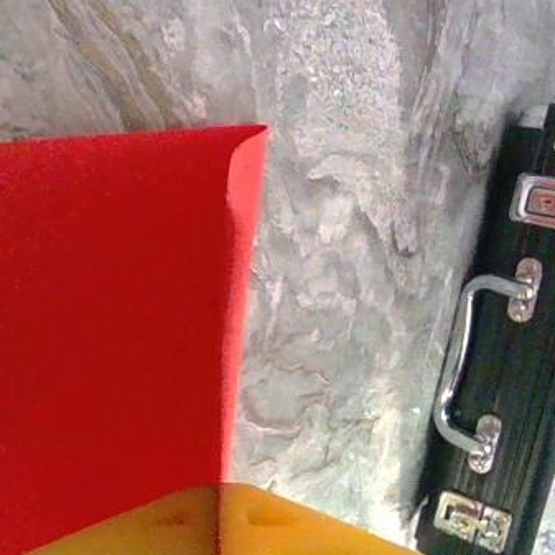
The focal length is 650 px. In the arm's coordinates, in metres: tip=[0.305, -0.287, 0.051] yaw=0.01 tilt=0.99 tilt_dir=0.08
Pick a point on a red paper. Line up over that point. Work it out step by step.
Red paper: at (30, 302)
Going straight down, the gripper lands at: (124, 477)
Gap right in the picture ≈ -0.009 m
Gap up in the picture ≈ 0.031 m
Picture right, in the arm's axes = (cos(yaw), sin(yaw)) = (cos(0.01), sin(0.01)) = (1.000, 0.010)
Picture up, in the arm's axes = (-sin(yaw), cos(yaw)) = (-0.010, 1.000)
Move = gap right × picture right + gap up × picture up = -0.009 × (1.000, 0.010) + 0.031 × (-0.010, 1.000) = (-0.009, 0.031) m
New position = tip + move = (0.305, -0.287) + (-0.009, 0.031) = (0.296, -0.256) m
Distance to move = √((-0.009)² + 0.031²) = 0.032 m
Lined up before the move (within 0.02 m)? 0.032 ≥ 0.02, so no
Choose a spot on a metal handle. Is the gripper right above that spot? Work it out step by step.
Metal handle: at (521, 289)
Going straight down, the gripper lands at: (124, 477)
Gap right in the picture ≈ 0.302 m
Gap up in the picture ≈ -0.073 m (measured in the arm's xy plane; from this camera angle, the point appears above the landing spot)
Picture right, in the arm's axes = (cos(yaw), sin(yaw)) = (cos(0.01), sin(0.01)) = (1.000, 0.010)
Picture up, in the arm's axes = (-sin(yaw), cos(yaw)) = (-0.010, 1.000)
Move = gap right × picture right + gap up × picture up = 0.302 × (1.000, 0.010) + (-0.073) × (-0.010, 1.000) = (0.303, -0.070) m
New position = tip + move = (0.305, -0.287) + (0.303, -0.070) = (0.608, -0.357) m
Distance to move = √(0.303² + (-0.070)²) = 0.311 m
Lined up (within 0.02 m)? 0.311 ≥ 0.02, so no
